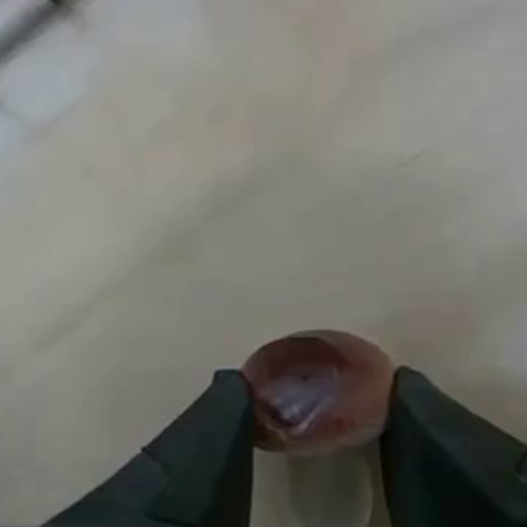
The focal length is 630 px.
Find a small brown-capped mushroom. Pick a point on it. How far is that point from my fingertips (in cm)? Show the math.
Where the fingertips would meet: pixel (318, 397), depth ≈ 11.0 cm
Small brown-capped mushroom: pixel (317, 371), depth ≈ 9.9 cm
Ahead = object depth - fingertip depth = 9.9 - 11.0 = -1.1 cm
Right of the fingertips ≈ -0.1 cm
Down from the fingertips ≈ -0.6 cm
Total distance = √(ahead² + right² + down²) = √((-1.1)² + (-0.1)² + (-0.6)²) = 1.3 cm
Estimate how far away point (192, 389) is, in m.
0.125
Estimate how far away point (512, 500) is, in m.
0.063
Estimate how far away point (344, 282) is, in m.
0.120
